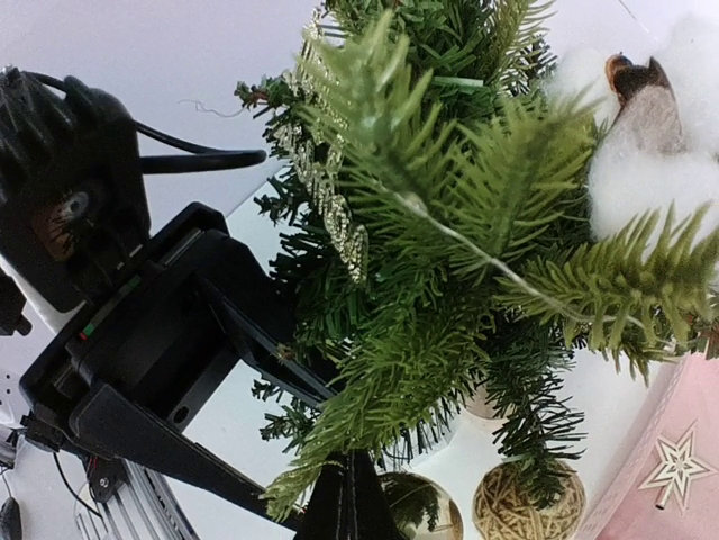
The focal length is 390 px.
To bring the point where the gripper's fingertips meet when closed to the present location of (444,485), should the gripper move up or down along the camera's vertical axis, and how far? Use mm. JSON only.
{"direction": "down", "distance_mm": 147}

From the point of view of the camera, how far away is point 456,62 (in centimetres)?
8.5

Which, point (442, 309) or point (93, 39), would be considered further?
point (93, 39)

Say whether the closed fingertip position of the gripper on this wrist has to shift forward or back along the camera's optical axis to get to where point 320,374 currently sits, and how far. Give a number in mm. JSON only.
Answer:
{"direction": "forward", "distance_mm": 25}

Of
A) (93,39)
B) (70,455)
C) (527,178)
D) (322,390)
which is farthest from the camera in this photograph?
(70,455)

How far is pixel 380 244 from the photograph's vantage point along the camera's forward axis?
95 mm

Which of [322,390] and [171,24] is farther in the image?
[171,24]

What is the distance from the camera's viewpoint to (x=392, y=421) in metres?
0.09

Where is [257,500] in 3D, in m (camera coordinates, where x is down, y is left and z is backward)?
(0.066, 0.027, -0.096)

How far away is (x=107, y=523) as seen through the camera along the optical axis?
37.1cm

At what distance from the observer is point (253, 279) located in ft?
0.42

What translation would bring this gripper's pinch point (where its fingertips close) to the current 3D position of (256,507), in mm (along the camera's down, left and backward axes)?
(17, 27, -3)

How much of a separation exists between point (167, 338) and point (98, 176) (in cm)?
7.0

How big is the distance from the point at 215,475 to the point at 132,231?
0.232 ft

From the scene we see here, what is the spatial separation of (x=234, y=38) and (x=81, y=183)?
2.023 feet

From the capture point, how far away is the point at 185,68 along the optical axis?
51.3cm

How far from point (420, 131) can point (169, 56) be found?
592mm

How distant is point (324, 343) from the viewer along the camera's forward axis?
4.54 inches

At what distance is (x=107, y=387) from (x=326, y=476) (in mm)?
68

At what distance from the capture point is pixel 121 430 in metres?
0.09

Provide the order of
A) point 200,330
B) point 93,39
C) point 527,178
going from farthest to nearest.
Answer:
point 93,39, point 200,330, point 527,178

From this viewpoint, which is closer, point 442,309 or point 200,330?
point 442,309

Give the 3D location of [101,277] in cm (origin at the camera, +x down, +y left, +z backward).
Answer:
(0.2, 6.5, -8.6)

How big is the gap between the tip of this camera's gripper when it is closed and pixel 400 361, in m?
0.03

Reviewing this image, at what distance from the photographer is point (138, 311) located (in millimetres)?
110

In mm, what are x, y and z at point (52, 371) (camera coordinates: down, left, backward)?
(33, 98, -97)

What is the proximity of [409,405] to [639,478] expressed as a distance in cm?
32.4
